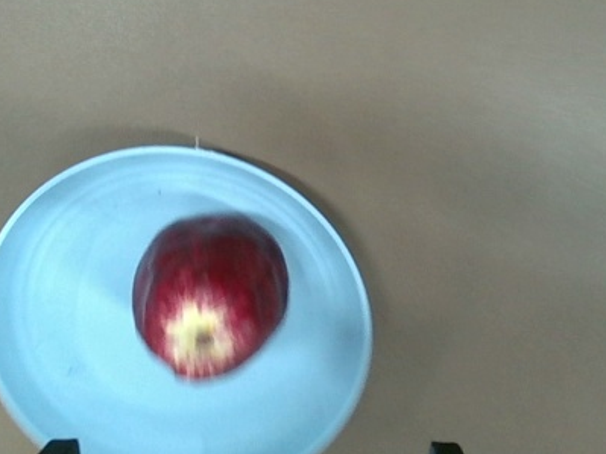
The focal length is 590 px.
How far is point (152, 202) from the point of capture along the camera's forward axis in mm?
298

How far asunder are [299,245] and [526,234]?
0.401 ft

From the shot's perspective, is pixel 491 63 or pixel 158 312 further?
pixel 491 63

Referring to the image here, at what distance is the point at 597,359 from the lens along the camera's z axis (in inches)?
13.42

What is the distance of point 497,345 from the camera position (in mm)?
336

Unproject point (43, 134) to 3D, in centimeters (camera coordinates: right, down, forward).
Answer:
(-12.9, -4.6, 29.1)

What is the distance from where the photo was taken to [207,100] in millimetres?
289

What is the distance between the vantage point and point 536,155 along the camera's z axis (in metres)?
0.30

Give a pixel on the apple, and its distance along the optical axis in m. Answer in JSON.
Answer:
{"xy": [208, 298], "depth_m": 0.231}

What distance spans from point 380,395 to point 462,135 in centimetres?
15.5

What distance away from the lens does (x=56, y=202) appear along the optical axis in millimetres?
286

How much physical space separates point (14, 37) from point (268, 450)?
0.827 feet

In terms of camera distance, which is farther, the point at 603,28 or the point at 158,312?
the point at 603,28

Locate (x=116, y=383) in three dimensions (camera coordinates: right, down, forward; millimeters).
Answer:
(-106, 89, 329)

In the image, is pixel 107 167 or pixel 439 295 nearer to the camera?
pixel 107 167

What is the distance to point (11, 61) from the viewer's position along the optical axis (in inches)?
11.03

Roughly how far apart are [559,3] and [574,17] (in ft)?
0.03

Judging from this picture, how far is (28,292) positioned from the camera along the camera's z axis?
30.3 cm
